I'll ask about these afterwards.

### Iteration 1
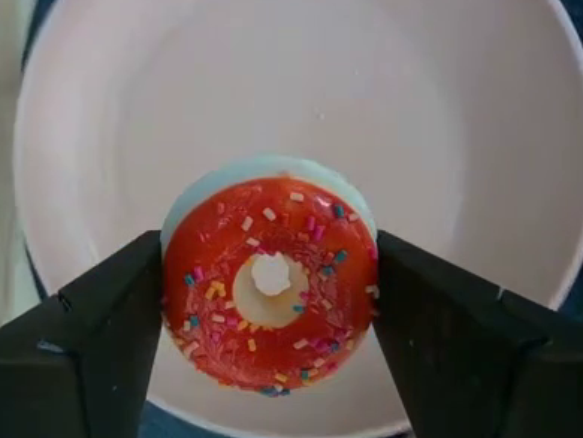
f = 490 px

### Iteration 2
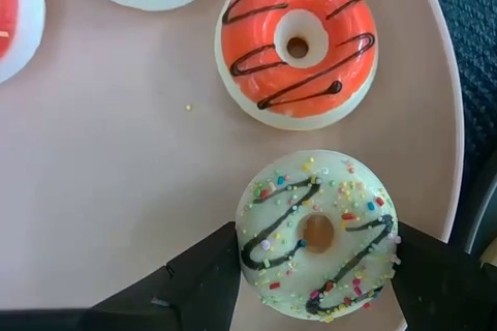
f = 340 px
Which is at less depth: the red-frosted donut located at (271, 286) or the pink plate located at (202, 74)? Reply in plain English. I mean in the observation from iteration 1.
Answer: The red-frosted donut.
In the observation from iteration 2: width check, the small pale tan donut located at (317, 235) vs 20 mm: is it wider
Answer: Yes
